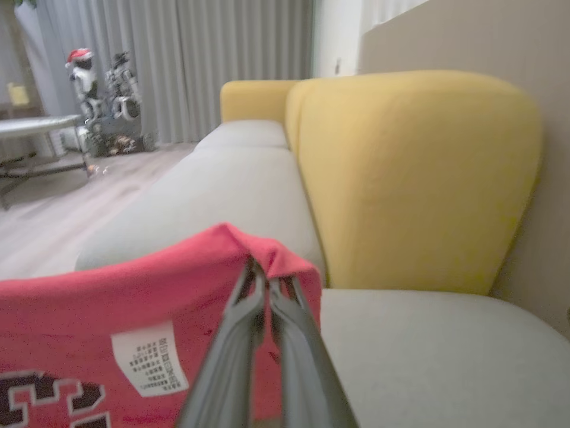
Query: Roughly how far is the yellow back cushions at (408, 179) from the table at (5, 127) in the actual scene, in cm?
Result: about 233 centimeters
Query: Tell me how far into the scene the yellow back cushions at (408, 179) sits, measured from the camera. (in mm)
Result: about 491 millimeters
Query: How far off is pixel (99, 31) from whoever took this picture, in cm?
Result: about 318 centimeters
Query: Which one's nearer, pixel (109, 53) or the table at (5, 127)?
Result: the table at (5, 127)
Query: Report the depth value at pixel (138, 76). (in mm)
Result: about 3374 millimeters
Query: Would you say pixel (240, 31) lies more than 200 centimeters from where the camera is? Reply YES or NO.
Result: YES
